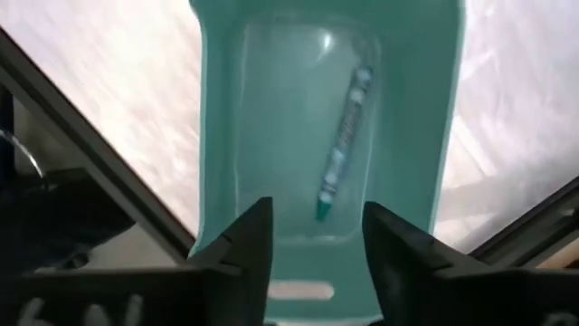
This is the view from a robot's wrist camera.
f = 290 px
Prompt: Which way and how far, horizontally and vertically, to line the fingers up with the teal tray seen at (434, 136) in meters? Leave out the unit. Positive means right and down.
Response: (0.051, -0.023)

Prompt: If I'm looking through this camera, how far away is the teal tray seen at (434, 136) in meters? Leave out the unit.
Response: 0.127

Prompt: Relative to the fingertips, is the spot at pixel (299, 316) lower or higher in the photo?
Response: lower

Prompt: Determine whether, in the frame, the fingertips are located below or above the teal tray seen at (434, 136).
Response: below

